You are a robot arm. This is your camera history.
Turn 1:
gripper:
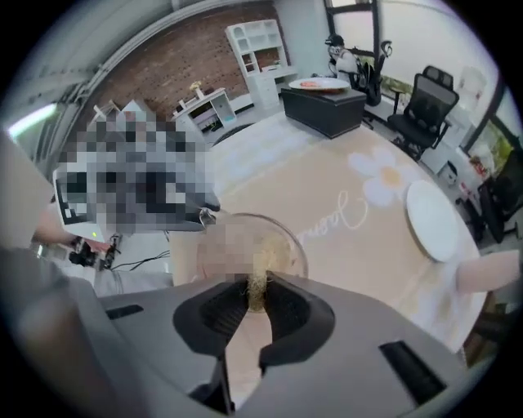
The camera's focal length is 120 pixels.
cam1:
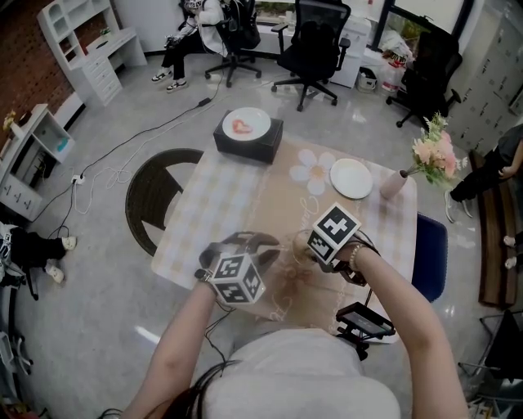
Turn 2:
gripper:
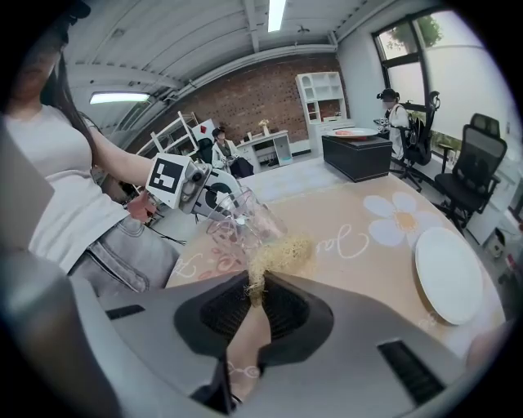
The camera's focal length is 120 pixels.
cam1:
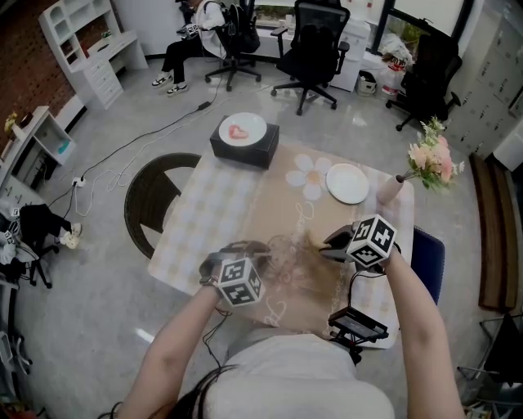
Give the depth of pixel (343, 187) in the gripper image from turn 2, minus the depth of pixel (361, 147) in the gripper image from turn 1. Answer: 57mm
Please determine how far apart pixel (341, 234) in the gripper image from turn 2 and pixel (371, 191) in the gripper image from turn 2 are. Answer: Approx. 156mm
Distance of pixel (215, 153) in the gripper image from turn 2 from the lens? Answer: Approx. 1800mm
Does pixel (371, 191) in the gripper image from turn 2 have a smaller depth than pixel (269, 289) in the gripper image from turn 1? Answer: No
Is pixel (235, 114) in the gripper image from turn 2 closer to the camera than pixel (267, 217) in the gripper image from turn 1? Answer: No
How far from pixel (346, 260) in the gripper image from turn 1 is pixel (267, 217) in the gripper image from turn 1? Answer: Approx. 136mm
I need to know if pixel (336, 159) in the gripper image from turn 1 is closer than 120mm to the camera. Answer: No
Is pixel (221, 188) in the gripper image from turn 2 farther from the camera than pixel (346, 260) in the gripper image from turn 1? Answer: Yes
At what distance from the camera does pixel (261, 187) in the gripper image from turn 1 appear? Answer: Approx. 242mm
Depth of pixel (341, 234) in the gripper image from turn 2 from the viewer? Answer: Approx. 182mm
